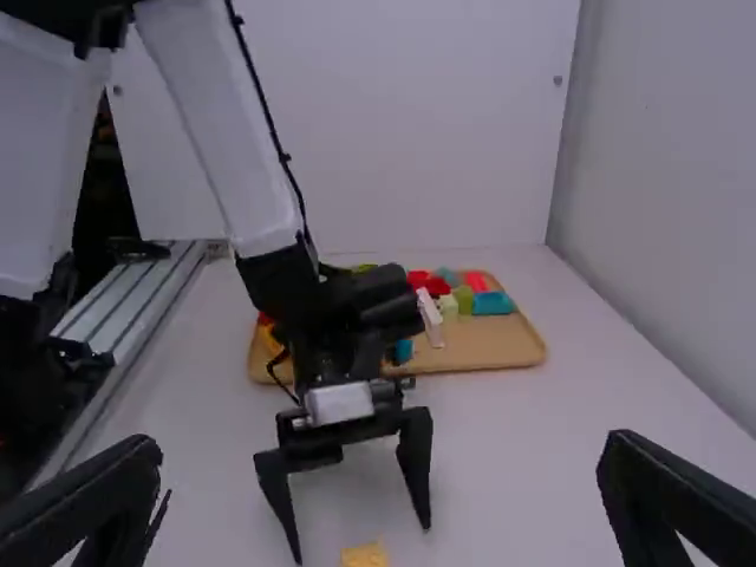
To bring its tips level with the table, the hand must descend 10.8 inches.
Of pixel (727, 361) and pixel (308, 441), pixel (727, 361) is lower.
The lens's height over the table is 13.7 inches.
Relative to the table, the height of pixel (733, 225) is 6.9 inches.
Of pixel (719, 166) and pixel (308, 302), pixel (719, 166) is higher.
